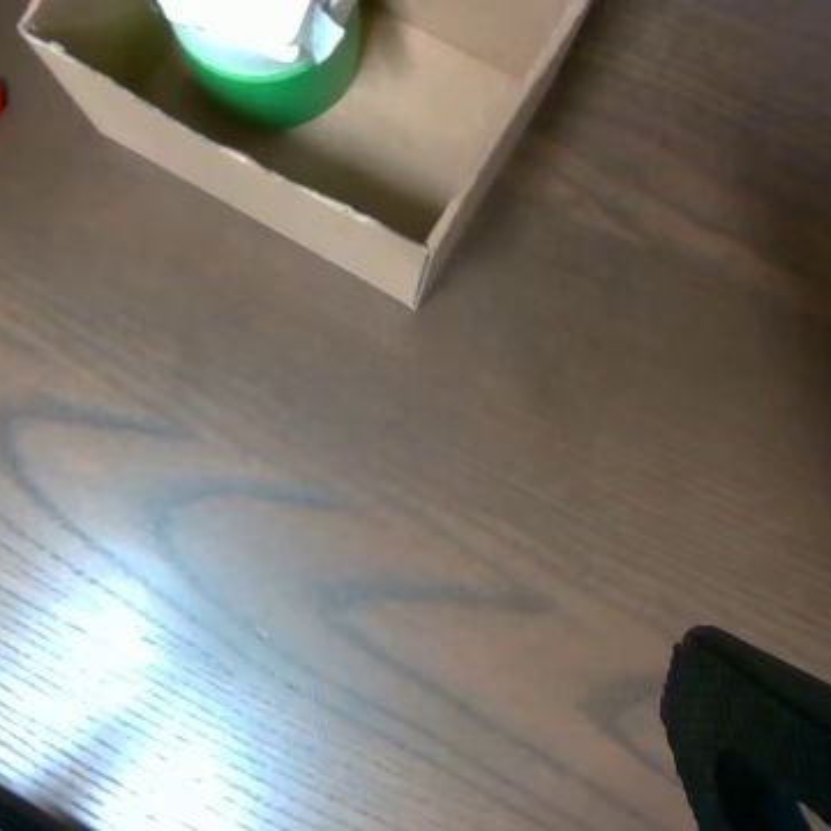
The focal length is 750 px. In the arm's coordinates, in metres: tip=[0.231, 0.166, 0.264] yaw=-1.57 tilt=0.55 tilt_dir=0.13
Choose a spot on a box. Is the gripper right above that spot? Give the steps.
Box: pixel (365, 183)
Where the gripper would land: (351, 547)
Offset right in the image ≈ 0.008 m
Offset up in the image ≈ 0.183 m
Image right, in the arm's axes = (cos(yaw), sin(yaw)) = (cos(-1.57), sin(-1.57)) = (0.001, -1.000)
Image up, in the arm's axes = (-sin(yaw), cos(yaw)) = (1.000, 0.001)
Move = offset right × image right + offset up × image up = 0.008 × (0.001, -1.000) + 0.183 × (1.000, 0.001) = (0.183, -0.008) m
New position = tip + move = (0.231, 0.166) + (0.183, -0.008) = (0.414, 0.158) m
Length of the move = √(0.183² + (-0.008)²) = 0.183 m
Lined up (within 0.02 m)? 0.183 ≥ 0.02, so no
